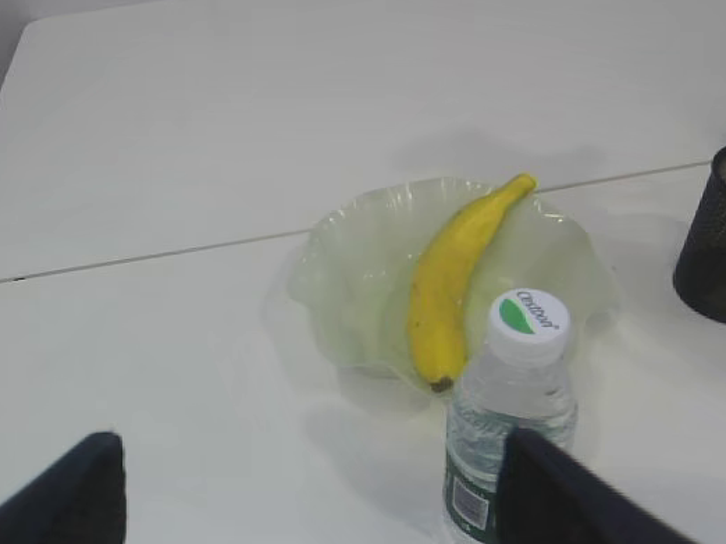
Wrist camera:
Guess how far the banana is from the lens.
Options: 781 millimeters | 501 millimeters

501 millimeters

Lateral offset, tool tip to the bottle?
Options: left by 89 millimeters | right by 89 millimeters

right by 89 millimeters

